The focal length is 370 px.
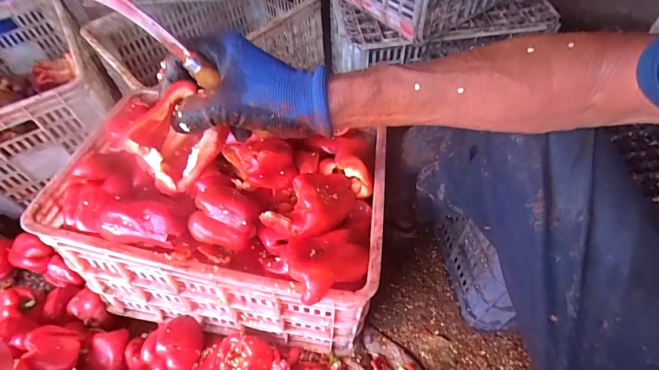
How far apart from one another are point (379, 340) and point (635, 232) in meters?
0.494

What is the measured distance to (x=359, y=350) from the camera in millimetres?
708

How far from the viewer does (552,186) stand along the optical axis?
1.182 feet

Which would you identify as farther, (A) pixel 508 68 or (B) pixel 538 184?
(B) pixel 538 184

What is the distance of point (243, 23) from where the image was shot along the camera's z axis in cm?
126.5

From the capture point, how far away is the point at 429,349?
2.338 ft

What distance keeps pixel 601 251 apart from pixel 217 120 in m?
0.366

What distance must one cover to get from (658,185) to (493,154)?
373 mm

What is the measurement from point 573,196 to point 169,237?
1.545ft

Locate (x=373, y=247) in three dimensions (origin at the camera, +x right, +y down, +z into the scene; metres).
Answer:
(0.061, 0.086, 0.509)

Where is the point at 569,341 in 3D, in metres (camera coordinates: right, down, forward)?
(0.226, 0.148, 0.349)

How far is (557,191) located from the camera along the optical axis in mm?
358

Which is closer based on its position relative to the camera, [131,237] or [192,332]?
[131,237]

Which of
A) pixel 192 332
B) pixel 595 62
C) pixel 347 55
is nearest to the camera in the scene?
pixel 595 62

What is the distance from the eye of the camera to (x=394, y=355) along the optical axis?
70.3 centimetres

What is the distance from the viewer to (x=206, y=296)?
1.921ft

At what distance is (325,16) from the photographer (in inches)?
41.01

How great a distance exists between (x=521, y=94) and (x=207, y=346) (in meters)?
0.674

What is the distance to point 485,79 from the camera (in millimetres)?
303

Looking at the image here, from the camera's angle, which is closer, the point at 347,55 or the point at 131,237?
the point at 131,237

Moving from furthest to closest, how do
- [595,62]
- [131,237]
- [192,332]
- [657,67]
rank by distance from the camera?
[192,332] → [131,237] → [595,62] → [657,67]

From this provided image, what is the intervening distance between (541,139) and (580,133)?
0.110 ft

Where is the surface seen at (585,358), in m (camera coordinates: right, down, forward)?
(0.236, 0.160, 0.341)
